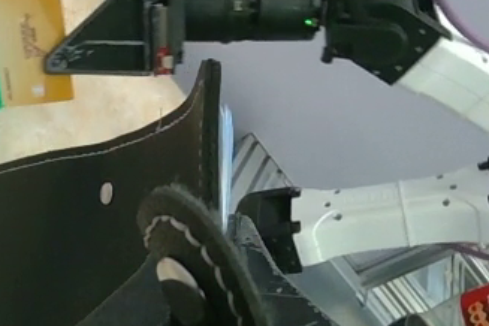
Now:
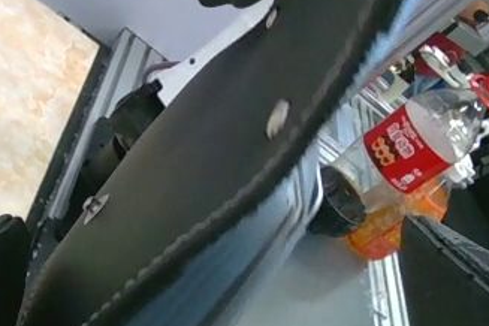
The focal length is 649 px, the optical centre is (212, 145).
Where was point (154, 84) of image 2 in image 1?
[281, 201]
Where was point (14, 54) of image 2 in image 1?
hidden
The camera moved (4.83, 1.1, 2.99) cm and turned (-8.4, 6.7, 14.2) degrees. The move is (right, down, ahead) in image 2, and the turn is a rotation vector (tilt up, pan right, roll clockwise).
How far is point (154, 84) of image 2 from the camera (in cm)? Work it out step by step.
Match in image 1: (281, 201)
Lens distortion: small
Without the rotation = (281, 201) rotated by (8.4, -6.7, -14.2) degrees = (205, 97)
Shift in x = 205 - 154 = 51 px
Pixels from centre = 205 - 212 = -7 px
Depth = (focal length × move right - pixels from centre × move ahead) / shift = (649 × 4.83 - (-7) × 2.99) / 51 = (3134.67 - (-20.93)) / 51 = 3155.6 / 51 = 61.9 cm
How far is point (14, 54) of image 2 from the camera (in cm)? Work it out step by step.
Match in image 1: hidden, so can't triangulate
Depth ≈ 75.8 cm
